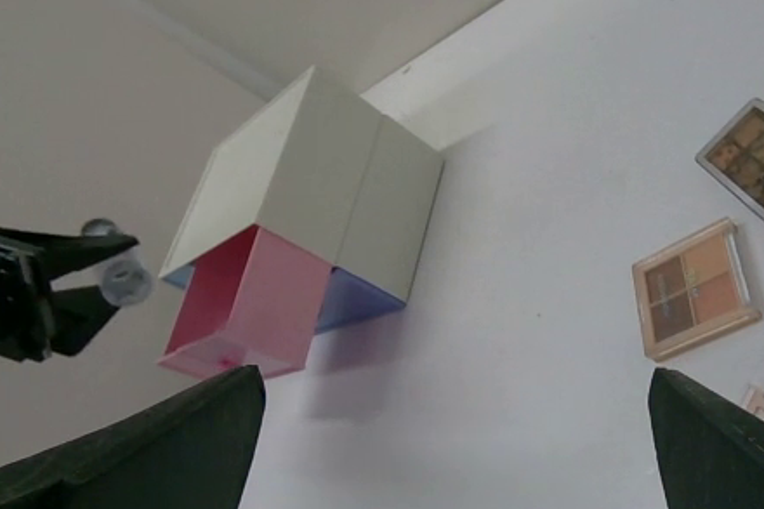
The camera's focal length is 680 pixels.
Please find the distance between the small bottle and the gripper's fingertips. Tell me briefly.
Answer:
About 44.4cm straight-line.
